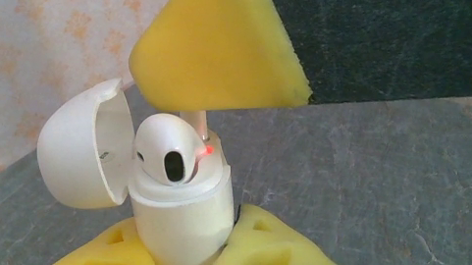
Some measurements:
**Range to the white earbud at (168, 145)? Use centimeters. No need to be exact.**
7 cm

